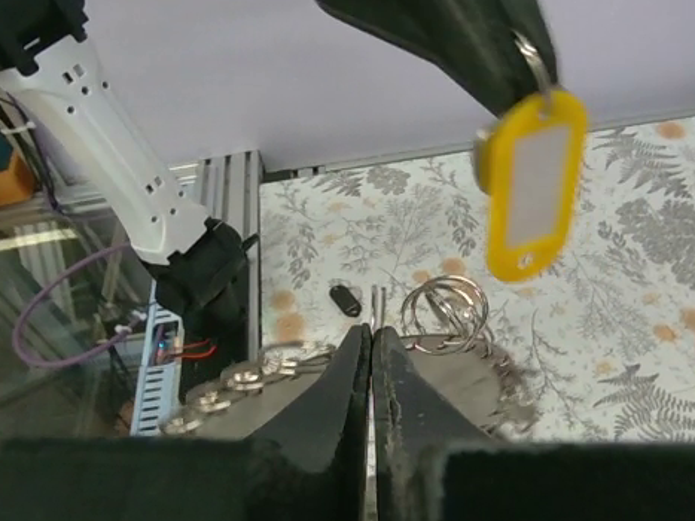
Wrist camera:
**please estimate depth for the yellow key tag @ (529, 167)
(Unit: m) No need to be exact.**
Around 0.12 m.

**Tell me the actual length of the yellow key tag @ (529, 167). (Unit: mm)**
Around 42 mm.

